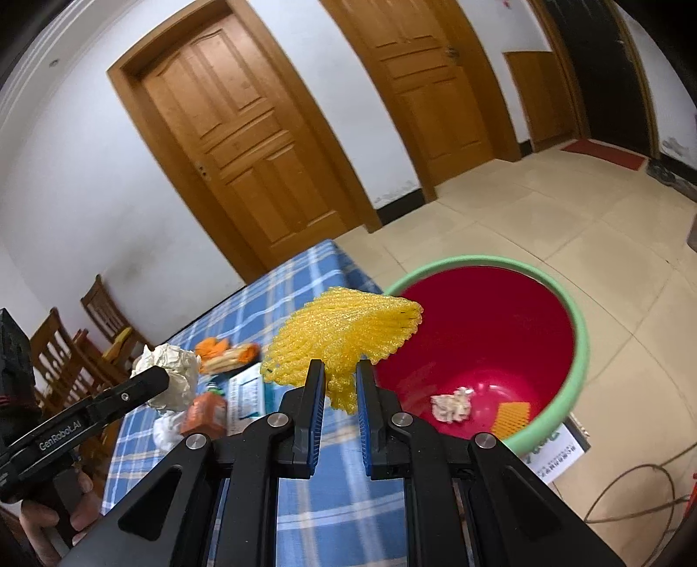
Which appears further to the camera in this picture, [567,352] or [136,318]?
[136,318]

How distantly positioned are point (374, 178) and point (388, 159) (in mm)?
148

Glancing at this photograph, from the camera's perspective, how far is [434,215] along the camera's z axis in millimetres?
1506

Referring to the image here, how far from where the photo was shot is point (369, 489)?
15.1 centimetres

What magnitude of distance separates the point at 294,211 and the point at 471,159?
1.422 m

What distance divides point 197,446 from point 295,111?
1810 millimetres

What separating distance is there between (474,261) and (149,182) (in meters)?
1.747

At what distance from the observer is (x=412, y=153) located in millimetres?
1465

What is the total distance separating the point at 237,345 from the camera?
0.369 meters

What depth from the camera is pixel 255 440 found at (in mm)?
65

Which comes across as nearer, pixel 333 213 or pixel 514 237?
pixel 514 237

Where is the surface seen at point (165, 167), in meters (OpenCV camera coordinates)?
(-1.051, -0.775, 1.198)

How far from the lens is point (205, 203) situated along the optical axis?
4.856 ft

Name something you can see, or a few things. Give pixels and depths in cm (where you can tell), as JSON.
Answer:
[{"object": "yellow foam fruit net", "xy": [344, 338]}, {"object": "paper scrap", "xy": [452, 404], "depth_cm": 37.3}]

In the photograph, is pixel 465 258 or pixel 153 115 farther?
pixel 153 115

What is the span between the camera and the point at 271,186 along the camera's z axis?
162.7cm

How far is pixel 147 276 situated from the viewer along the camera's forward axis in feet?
4.985

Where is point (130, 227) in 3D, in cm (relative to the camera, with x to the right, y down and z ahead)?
(-139.3, -46.9, 130.8)
